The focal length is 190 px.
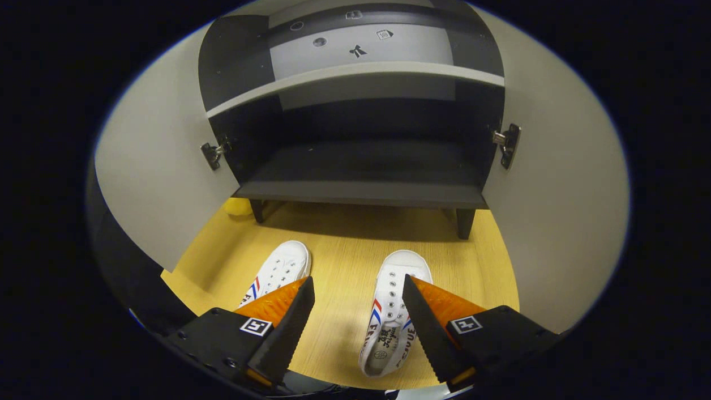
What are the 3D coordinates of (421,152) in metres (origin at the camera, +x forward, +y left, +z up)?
(0.348, -0.138, 0.115)

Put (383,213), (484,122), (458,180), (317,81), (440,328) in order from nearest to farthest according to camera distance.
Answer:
(440,328)
(317,81)
(484,122)
(458,180)
(383,213)

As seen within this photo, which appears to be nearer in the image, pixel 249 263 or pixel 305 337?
pixel 305 337

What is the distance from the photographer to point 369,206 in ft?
1.30

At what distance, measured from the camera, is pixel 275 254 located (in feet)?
0.92

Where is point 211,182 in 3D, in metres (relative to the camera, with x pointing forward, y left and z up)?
(0.250, 0.261, 0.039)

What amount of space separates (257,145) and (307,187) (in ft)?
0.71

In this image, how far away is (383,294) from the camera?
0.20 m

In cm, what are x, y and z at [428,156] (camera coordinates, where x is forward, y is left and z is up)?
(33.0, -14.6, 9.9)

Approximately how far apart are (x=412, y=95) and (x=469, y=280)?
1.624 feet

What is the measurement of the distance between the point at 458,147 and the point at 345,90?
34.3 cm

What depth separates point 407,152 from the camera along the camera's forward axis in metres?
0.35

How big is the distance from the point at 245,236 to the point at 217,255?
98 mm

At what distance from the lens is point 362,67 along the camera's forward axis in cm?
13.8

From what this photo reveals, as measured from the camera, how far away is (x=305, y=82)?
161 millimetres

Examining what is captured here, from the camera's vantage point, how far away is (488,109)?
16.8cm

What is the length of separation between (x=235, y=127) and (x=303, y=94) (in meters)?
0.26

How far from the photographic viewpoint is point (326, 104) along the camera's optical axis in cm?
44.9

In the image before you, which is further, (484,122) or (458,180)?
(458,180)

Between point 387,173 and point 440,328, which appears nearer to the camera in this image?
point 440,328

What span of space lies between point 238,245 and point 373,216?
1.061ft

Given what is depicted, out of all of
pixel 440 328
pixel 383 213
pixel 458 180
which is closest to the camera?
pixel 440 328

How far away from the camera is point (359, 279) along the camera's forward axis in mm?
268
